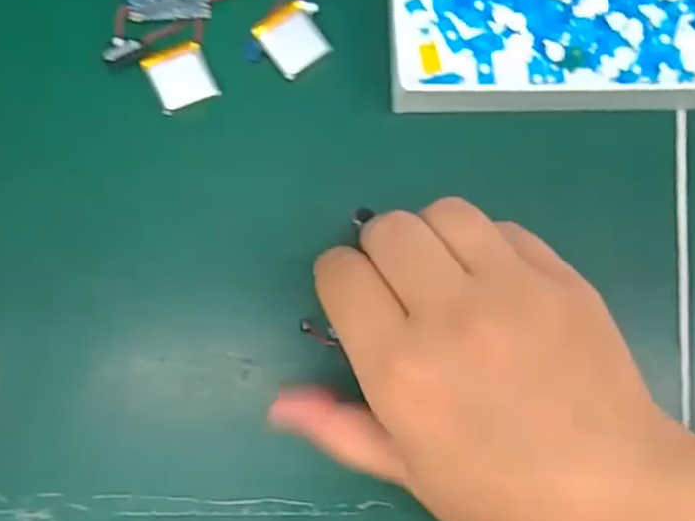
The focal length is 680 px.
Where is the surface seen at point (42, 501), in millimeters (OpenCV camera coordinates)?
(-106, 85, 239)

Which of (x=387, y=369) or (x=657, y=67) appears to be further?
(x=657, y=67)

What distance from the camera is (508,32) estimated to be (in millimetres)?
269

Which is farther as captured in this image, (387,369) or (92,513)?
(92,513)

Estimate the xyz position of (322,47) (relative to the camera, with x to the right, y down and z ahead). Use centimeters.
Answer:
(-0.8, -8.0, 26.4)

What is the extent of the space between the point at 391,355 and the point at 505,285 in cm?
3.8

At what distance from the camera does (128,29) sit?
0.265 meters

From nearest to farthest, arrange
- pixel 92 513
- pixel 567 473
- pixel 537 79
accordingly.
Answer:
pixel 567 473, pixel 92 513, pixel 537 79

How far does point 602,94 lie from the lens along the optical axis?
26.8 cm

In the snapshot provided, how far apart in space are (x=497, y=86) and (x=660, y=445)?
14.6 centimetres

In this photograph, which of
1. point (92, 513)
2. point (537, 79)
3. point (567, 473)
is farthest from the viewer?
point (537, 79)

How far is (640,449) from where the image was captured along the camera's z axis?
0.184m

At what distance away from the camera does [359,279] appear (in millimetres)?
204

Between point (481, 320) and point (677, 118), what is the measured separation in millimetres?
149

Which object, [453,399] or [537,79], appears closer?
[453,399]

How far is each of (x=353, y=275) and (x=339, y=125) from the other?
17.6 centimetres

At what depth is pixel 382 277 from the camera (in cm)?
20.2

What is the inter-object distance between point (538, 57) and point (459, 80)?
0.032 meters

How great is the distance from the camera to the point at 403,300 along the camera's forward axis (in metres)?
0.195

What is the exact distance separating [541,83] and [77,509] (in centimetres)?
23.2

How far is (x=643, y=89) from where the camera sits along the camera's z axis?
0.268m

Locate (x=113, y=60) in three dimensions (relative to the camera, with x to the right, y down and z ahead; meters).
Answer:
(-0.085, -0.073, 0.260)

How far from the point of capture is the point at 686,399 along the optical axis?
0.825 feet
